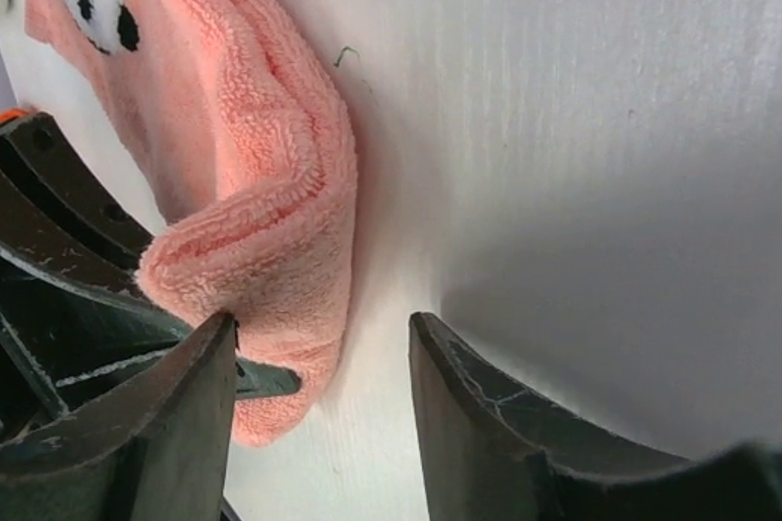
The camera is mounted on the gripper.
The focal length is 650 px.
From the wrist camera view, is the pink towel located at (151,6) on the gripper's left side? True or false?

True

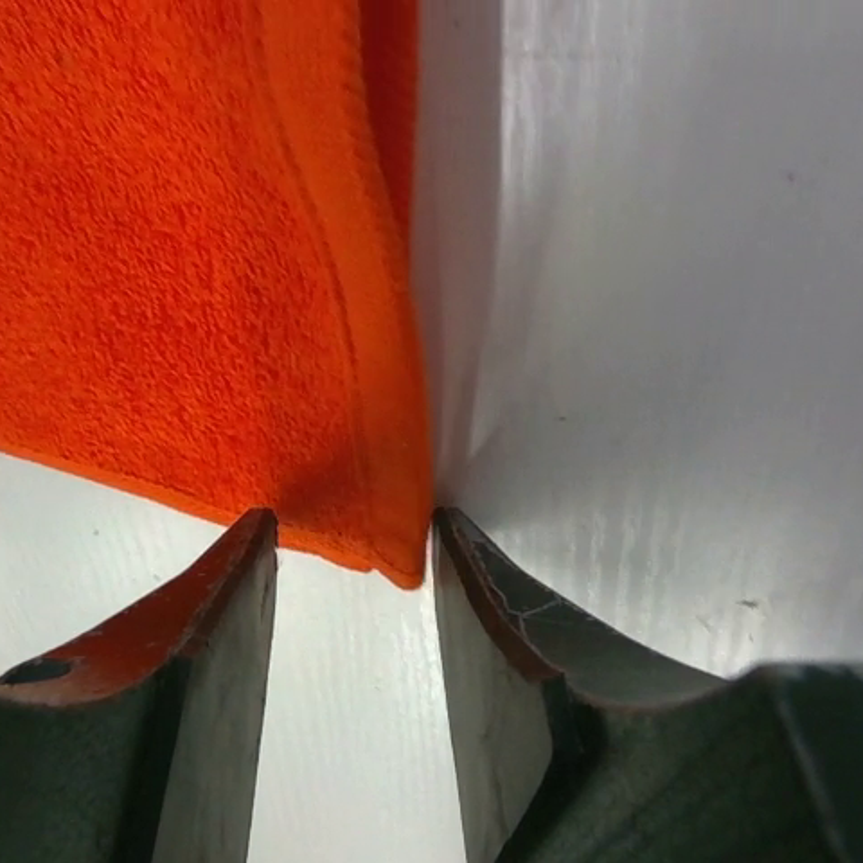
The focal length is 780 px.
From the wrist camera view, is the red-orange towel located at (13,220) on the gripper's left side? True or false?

True

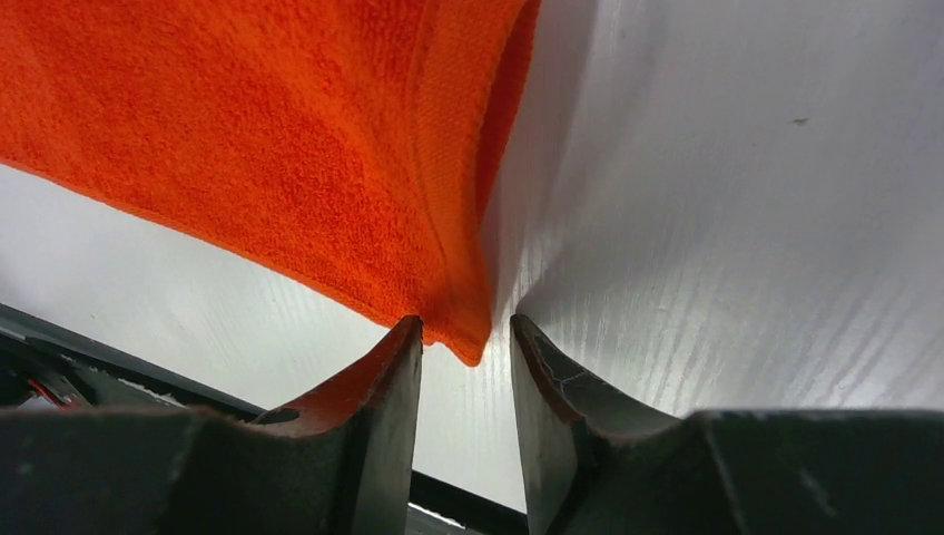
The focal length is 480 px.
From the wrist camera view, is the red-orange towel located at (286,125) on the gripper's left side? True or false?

True

